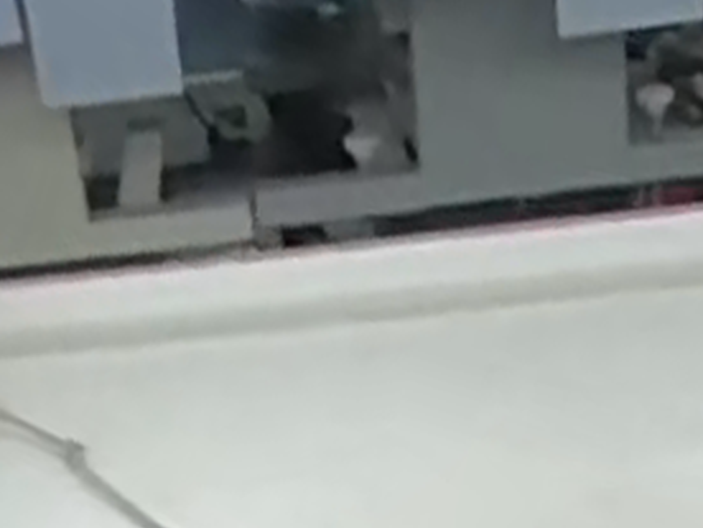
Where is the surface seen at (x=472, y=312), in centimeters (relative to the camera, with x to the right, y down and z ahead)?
(5.0, 2.0, 73.4)

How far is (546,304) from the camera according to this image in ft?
2.42

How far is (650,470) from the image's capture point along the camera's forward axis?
622 mm

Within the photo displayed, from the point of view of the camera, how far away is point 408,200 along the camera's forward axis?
9.280 feet

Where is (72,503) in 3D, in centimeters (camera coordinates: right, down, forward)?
(-10.4, 9.0, 63.5)

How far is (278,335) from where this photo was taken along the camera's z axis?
74.3 cm

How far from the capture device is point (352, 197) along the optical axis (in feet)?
9.14

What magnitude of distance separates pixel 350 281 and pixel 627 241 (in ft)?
0.39

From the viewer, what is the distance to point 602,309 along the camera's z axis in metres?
0.73

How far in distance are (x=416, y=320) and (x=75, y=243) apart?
7.141 ft

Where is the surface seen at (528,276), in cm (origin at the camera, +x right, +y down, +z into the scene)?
(7.4, 0.6, 74.3)

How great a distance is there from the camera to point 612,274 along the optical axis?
0.73m

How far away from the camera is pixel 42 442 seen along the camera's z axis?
663mm

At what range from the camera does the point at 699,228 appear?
76.1 cm
